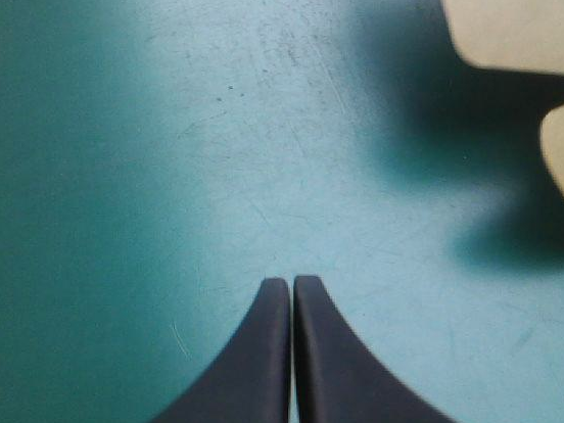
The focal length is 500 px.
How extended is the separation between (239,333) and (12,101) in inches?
11.37

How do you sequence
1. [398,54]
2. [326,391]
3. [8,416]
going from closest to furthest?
[326,391], [8,416], [398,54]

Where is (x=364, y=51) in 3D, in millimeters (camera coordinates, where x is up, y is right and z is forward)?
(113, 58, 350)

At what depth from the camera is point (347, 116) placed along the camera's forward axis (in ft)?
1.07

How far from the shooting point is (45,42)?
1.101ft

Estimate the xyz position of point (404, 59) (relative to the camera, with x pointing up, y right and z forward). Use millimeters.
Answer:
(107, 86, 349)

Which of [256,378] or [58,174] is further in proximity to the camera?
[58,174]

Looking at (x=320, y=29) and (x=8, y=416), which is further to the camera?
(x=320, y=29)

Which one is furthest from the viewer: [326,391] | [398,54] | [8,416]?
[398,54]

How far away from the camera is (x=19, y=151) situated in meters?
0.30

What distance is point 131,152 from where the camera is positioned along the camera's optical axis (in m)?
0.30

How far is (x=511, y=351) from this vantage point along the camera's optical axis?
26.4 centimetres

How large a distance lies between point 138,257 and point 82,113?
0.343ft

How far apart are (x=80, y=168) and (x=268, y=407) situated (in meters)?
0.26

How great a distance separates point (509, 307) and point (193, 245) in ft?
0.57

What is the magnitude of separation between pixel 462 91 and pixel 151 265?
0.760 feet

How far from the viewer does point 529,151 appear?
0.32 meters

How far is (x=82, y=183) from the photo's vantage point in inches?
11.56

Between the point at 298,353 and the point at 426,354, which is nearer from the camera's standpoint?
the point at 298,353

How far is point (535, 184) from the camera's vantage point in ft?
1.02

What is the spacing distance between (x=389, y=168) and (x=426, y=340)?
104 mm

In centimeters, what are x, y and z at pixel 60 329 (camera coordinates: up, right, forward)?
(-5.8, -11.0, 25.8)

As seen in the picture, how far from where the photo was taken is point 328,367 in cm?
8.0
